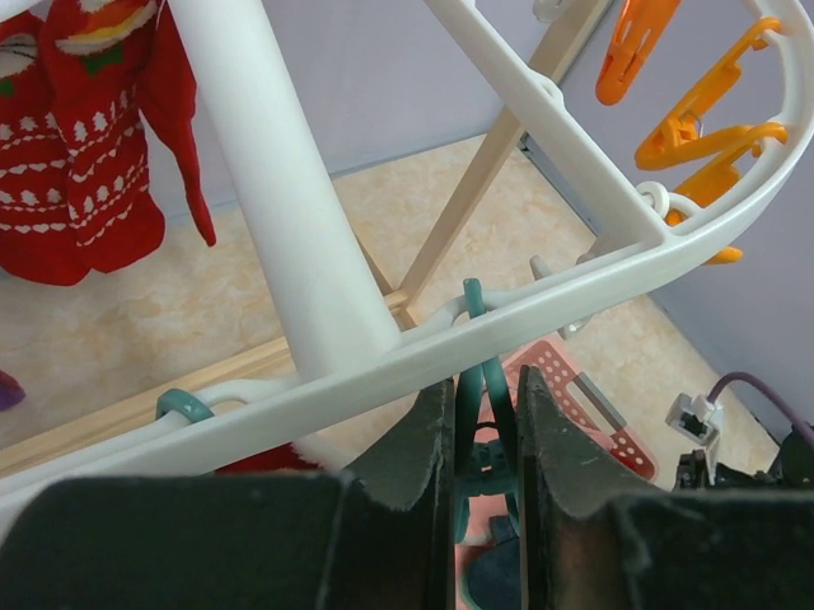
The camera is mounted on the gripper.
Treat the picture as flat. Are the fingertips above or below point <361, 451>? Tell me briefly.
The fingertips appear above point <361, 451> in the picture.
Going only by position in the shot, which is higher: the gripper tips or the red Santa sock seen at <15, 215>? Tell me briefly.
The red Santa sock seen at <15, 215> is higher in the shot.
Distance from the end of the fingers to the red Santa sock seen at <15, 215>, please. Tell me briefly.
The distance from the fingertips to the red Santa sock seen at <15, 215> is 0.434 m.
